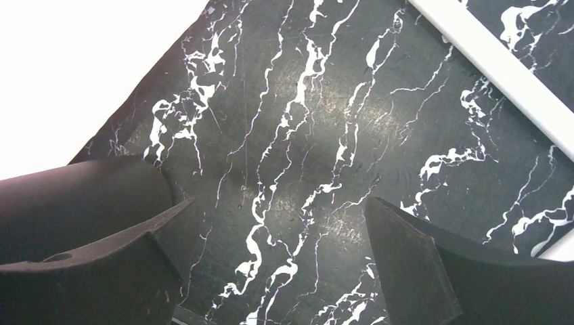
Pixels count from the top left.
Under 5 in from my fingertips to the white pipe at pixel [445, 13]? no
